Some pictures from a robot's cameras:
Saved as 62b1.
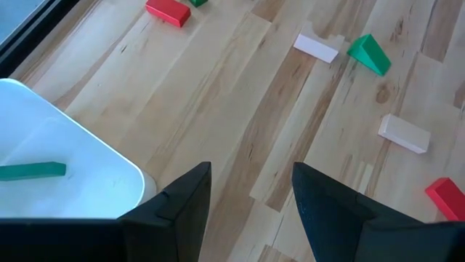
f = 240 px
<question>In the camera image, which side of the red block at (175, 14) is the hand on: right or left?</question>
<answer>right</answer>
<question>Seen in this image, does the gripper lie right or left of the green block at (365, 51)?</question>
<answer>left</answer>
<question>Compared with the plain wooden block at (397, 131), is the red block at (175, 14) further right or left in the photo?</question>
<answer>left</answer>
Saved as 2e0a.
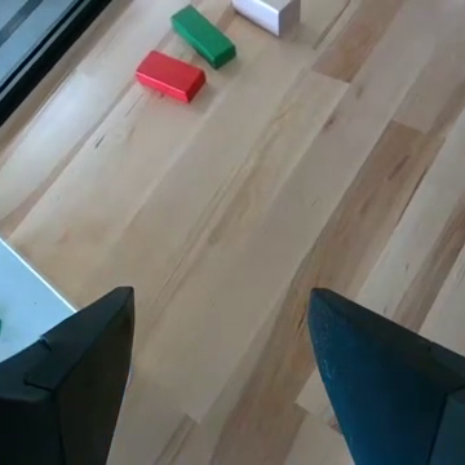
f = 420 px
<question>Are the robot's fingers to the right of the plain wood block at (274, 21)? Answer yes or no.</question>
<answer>no</answer>
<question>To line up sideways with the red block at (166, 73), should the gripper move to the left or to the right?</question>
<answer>left</answer>
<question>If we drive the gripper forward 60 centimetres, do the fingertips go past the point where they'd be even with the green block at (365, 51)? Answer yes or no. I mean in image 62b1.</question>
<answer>yes</answer>
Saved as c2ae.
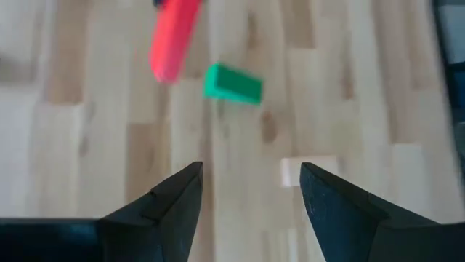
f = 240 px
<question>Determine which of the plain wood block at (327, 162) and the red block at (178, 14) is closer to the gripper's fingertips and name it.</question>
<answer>the red block</answer>
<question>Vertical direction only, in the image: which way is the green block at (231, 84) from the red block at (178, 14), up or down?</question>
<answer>down</answer>
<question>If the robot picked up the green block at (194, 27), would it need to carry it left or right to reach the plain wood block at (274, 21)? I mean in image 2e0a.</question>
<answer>right</answer>
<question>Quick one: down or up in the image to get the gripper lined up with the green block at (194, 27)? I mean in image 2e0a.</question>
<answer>up</answer>
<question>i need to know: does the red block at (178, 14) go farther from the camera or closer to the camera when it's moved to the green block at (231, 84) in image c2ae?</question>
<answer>farther</answer>
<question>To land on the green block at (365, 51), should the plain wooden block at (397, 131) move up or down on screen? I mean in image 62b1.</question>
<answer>up</answer>
